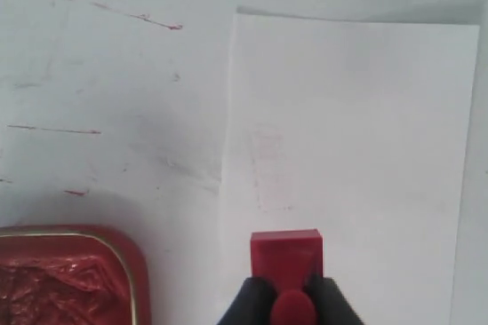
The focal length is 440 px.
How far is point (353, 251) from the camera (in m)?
0.199
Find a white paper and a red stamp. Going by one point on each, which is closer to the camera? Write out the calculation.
White paper: at (364, 134), depth ≈ 19.6 cm
Red stamp: at (286, 256), depth ≈ 11.6 cm
Compare the depths: 11.6 < 19.6
Closer: red stamp
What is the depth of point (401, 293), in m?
0.200
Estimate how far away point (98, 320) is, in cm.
18.9
